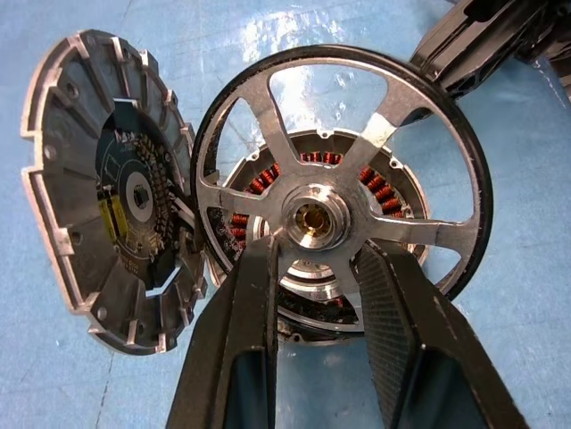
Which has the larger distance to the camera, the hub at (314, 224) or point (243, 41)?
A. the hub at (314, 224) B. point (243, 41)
B. point (243, 41)

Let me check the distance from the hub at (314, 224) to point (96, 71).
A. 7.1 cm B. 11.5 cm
A. 7.1 cm

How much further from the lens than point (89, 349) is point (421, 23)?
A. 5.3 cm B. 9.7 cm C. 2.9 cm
C. 2.9 cm

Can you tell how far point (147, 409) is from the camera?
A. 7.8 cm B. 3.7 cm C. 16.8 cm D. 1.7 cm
C. 16.8 cm

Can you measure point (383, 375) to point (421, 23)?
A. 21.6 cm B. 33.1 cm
A. 21.6 cm

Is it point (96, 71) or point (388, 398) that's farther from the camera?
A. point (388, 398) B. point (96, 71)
B. point (96, 71)

